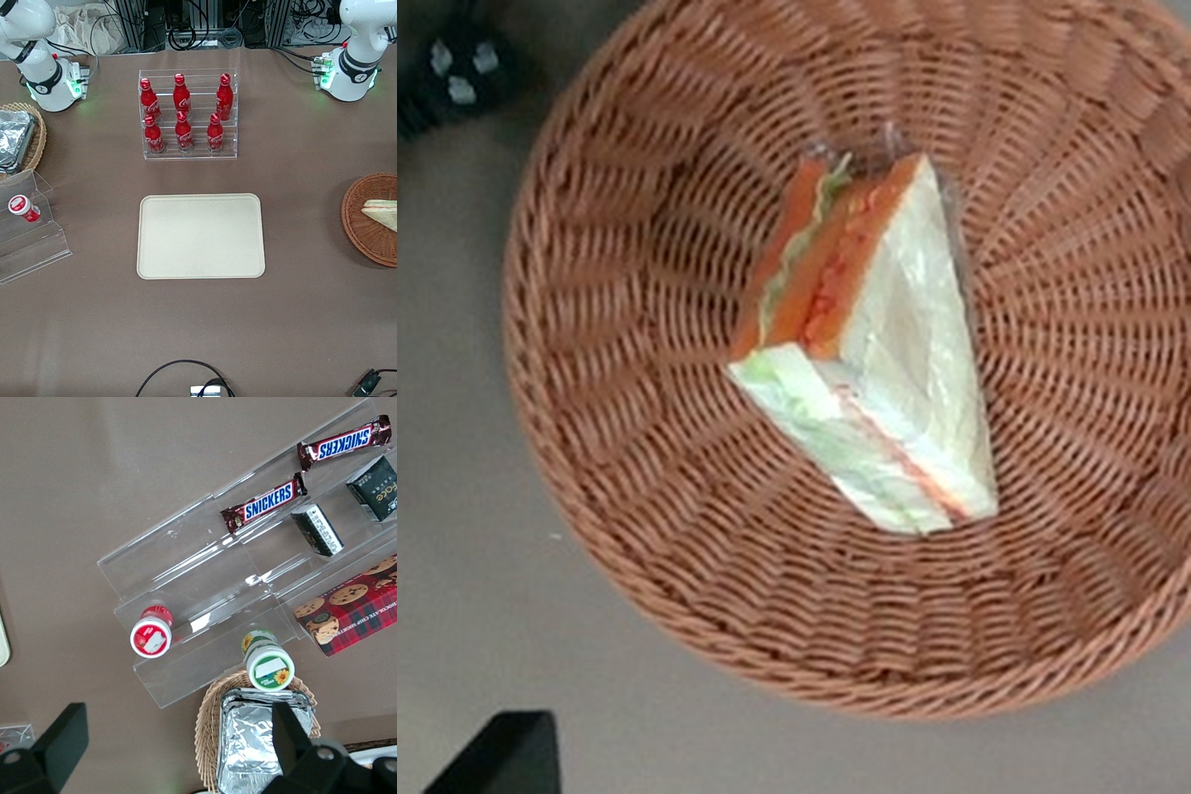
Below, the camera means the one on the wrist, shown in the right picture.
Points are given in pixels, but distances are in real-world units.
The segment joining point column 1116, row 236 and point column 1003, row 780 has a length of 24.7 centimetres.
Judging by eye, point column 945, row 78 is 43.4 centimetres from the camera.
The distance between the lens and point column 535, row 548 is 53.9 centimetres.
